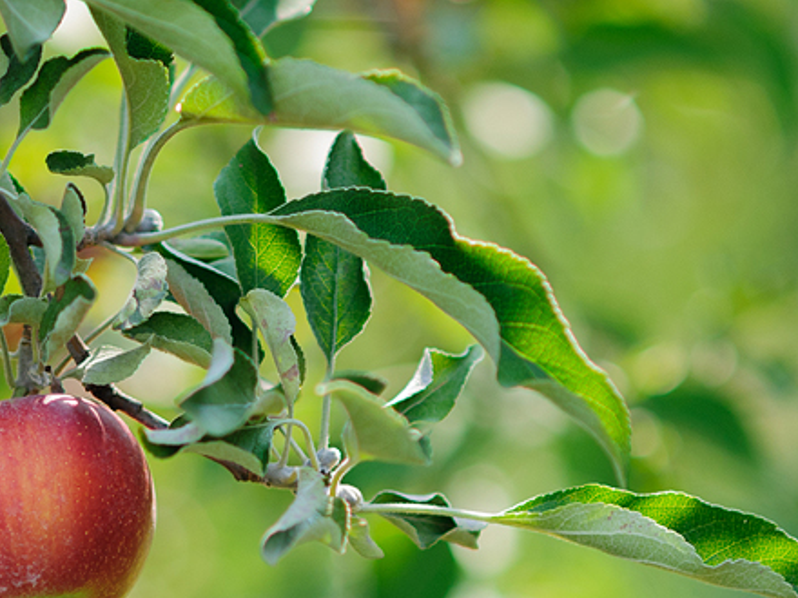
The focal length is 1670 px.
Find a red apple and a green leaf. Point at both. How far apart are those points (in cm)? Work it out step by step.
Red apple: pixel (17, 517), depth ≈ 46.1 cm
Green leaf: pixel (472, 298), depth ≈ 39.8 cm
Offset across the image ≈ 13.1 cm
Depth offset = 46.1 - 39.8 = 6.3 cm
Total distance = √(offset across the image² + depth offset²) = √(13.1² + 6.3²) = 14.5 cm
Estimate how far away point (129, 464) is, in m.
0.476
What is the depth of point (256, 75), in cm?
37.7
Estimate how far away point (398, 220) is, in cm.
41.6
